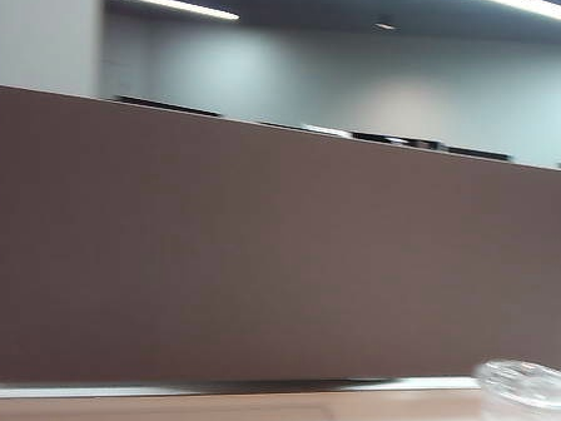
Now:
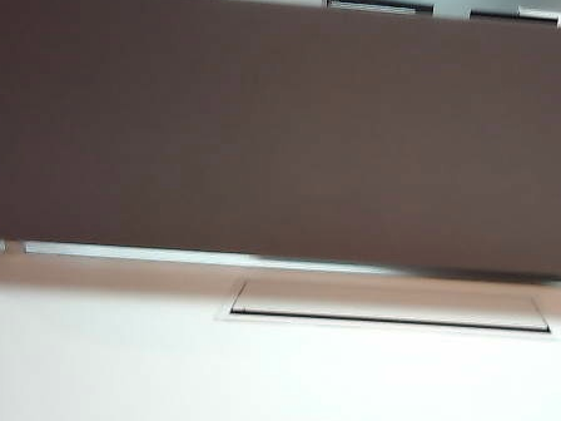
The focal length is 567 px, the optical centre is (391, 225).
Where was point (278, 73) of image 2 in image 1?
[25, 165]
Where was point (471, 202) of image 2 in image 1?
[256, 306]
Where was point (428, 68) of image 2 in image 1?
[208, 168]
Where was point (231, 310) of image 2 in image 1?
out of view
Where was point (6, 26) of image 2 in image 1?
out of view
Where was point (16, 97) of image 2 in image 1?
out of view
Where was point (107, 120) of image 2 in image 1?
out of view
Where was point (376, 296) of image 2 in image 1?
out of view
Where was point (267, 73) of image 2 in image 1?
[10, 165]
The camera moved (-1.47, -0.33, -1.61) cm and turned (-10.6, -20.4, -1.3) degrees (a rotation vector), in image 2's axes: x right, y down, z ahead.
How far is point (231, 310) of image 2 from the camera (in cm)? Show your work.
Match in image 1: out of view, so can't triangulate
Estimated depth ≈ 66.8 cm
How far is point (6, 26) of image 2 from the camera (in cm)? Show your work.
Match in image 1: out of view, so can't triangulate
Estimated depth ≈ 65.4 cm
